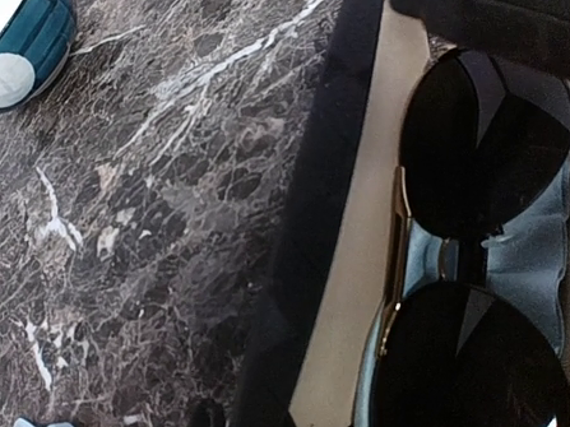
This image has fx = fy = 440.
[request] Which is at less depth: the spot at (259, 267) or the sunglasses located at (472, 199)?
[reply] sunglasses located at (472, 199)
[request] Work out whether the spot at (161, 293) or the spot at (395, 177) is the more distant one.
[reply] spot at (161, 293)
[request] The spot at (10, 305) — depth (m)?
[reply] 0.203
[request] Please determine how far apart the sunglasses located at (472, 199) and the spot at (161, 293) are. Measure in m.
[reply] 0.124
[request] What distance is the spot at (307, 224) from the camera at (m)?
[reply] 0.079
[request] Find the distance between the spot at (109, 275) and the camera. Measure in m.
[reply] 0.186
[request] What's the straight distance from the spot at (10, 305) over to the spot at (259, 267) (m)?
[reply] 0.147
